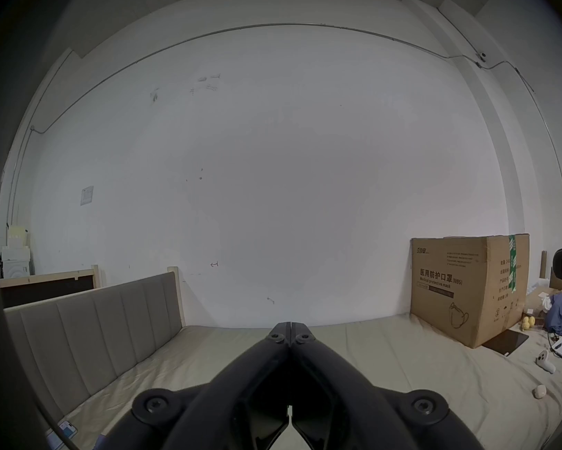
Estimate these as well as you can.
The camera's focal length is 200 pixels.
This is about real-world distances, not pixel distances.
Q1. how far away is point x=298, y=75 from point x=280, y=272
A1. That's roughly 144.0 centimeters.

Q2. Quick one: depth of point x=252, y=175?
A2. Looks like 116.5 centimeters.

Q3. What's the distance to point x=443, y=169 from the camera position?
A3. That's 110.8 centimeters.

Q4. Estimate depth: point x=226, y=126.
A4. Its depth is about 120.5 centimeters.

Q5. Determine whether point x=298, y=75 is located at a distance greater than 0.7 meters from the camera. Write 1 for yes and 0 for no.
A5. 1

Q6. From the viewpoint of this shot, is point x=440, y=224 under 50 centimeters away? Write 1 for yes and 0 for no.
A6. 0

